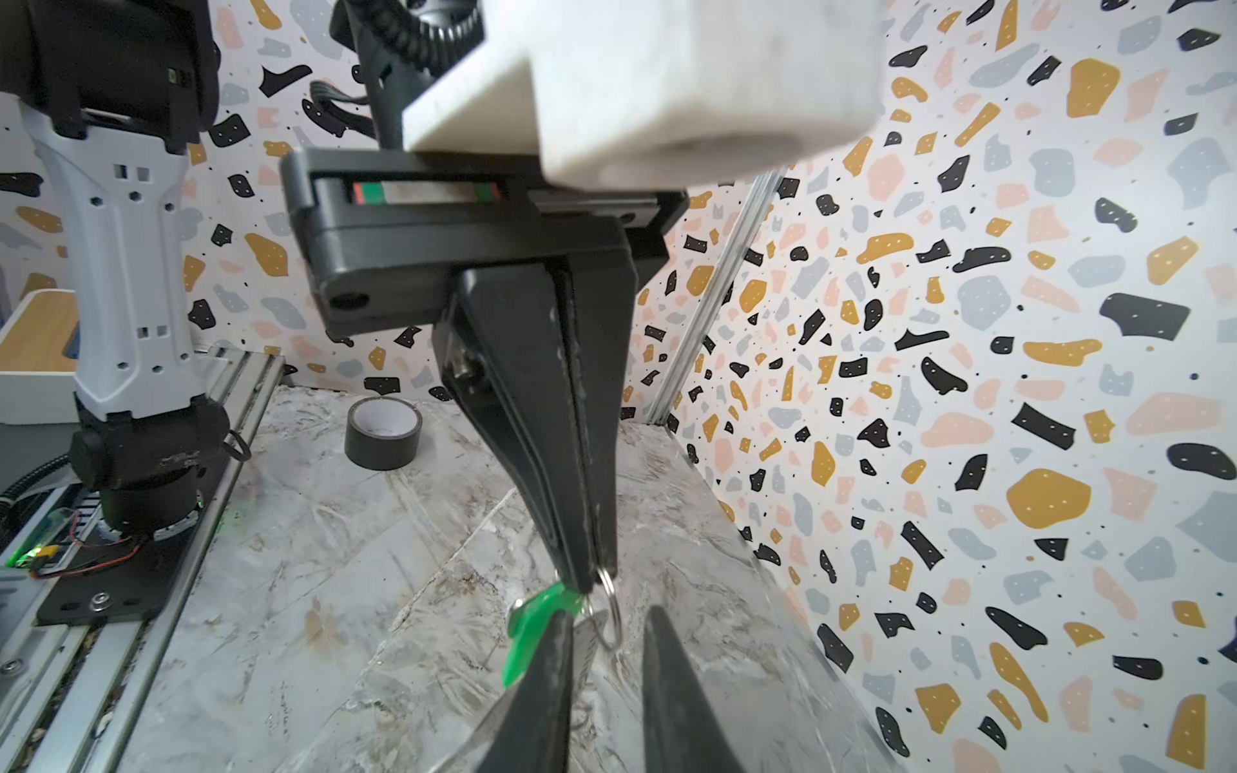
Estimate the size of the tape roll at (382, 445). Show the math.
Physical size ≈ 10.1 cm
Edges: (376, 470), (389, 396)
Size in the image = √((389 - 376)² + (470 - 396)²) = 75 px
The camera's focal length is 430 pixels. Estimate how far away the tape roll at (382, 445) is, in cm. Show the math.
Depth = focal length · physical size / size in the image = 430 · 10.1 / 75 = 57.9 cm
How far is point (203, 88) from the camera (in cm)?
29.4
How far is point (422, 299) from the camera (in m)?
0.100
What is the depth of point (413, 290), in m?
0.095
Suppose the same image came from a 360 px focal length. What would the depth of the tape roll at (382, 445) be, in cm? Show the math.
Depth = focal length · physical size / size in the image = 360 · 10.1 / 75 = 48.5 cm
